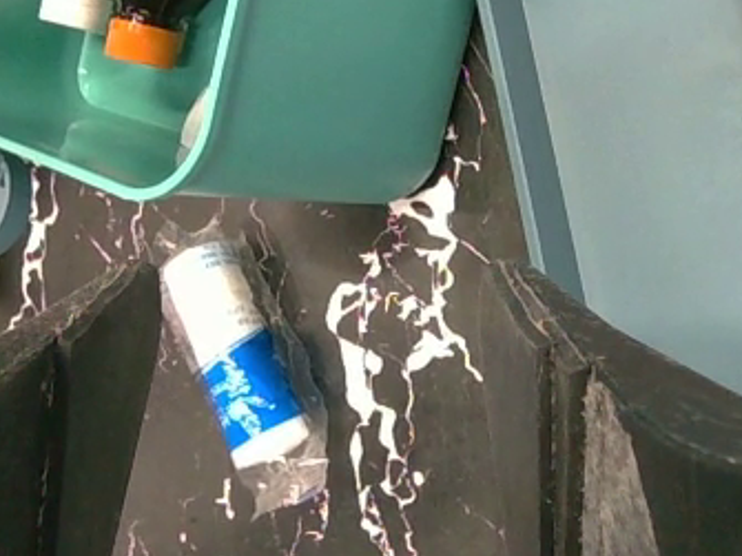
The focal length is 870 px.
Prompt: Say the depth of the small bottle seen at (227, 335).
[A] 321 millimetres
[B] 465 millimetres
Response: A

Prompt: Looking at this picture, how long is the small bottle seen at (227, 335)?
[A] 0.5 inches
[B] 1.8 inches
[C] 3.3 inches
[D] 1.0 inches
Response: C

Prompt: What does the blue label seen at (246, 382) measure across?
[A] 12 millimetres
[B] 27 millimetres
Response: B

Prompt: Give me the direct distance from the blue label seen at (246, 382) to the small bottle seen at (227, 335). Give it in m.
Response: 0.018 metres

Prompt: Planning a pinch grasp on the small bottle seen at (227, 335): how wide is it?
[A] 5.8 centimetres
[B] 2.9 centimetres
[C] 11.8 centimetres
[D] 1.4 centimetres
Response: B

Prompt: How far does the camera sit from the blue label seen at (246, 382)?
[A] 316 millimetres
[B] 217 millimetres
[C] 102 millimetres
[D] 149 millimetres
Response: A

